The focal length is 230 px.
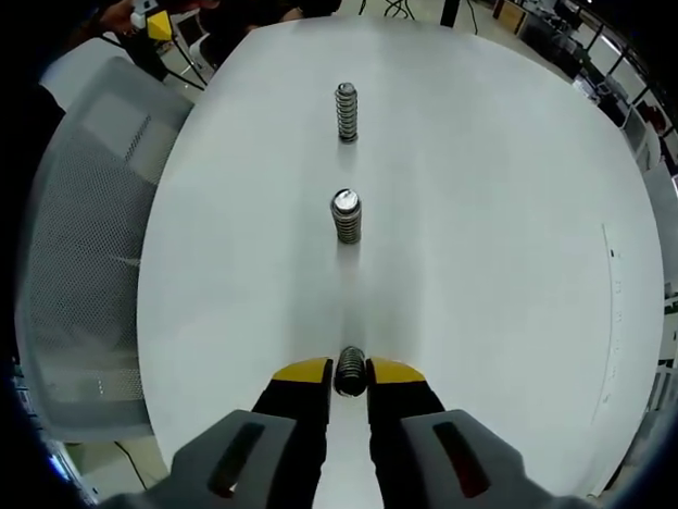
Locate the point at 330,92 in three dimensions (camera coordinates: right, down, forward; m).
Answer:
(-0.010, -0.172, 0.202)

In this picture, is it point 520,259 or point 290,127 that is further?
point 290,127

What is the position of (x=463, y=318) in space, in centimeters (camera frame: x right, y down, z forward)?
(9.1, 4.6, 14.6)

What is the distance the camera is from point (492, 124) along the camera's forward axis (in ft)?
0.61

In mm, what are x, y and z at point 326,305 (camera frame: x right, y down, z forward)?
(-9, 35, 155)

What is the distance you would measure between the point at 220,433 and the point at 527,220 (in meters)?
0.25

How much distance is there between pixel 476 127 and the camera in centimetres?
18.4

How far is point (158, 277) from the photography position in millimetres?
168

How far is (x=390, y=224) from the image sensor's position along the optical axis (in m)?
0.17

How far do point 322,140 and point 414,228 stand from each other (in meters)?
0.11

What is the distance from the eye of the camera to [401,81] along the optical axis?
0.667 ft

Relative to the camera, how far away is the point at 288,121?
0.638 ft

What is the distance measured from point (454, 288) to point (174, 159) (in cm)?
31.0

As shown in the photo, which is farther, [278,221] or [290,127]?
[290,127]

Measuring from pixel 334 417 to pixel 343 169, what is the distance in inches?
7.51

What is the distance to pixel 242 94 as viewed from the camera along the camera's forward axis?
0.21 metres

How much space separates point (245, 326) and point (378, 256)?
0.364ft

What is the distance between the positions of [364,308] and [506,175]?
0.18 m

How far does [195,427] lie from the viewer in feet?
0.44

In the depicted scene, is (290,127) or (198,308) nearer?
(198,308)

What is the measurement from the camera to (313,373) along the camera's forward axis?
3.66 inches
